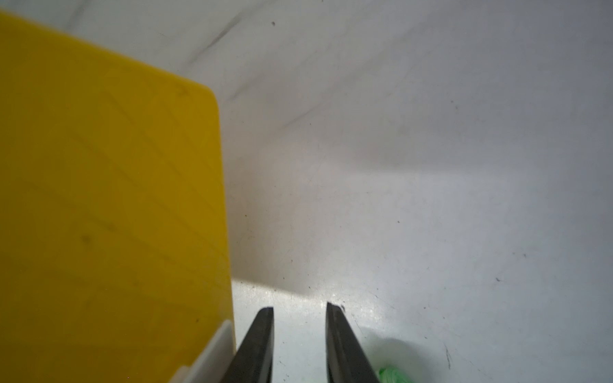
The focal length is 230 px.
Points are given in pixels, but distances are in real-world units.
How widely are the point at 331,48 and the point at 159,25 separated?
126 mm

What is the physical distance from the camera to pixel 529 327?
13.8 cm

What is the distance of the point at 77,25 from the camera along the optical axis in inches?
6.96

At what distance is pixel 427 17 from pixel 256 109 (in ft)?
0.350

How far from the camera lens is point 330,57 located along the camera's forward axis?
136 mm

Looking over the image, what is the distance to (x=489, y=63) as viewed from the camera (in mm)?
119

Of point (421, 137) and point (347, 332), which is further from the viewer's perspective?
point (421, 137)

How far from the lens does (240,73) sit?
151 mm

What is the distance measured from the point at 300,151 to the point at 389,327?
12.6 centimetres

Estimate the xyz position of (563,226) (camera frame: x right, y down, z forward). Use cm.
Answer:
(13.4, 1.7, 12.5)

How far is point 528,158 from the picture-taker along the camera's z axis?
12.3cm

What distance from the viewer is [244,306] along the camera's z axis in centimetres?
18.6

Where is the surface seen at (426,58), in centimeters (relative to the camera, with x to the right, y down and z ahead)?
(6.4, -6.7, 12.5)

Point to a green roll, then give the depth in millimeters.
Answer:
(398, 381), 152 millimeters

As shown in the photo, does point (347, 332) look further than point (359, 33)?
No

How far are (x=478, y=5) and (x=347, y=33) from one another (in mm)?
64

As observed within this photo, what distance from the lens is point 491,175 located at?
0.128 metres
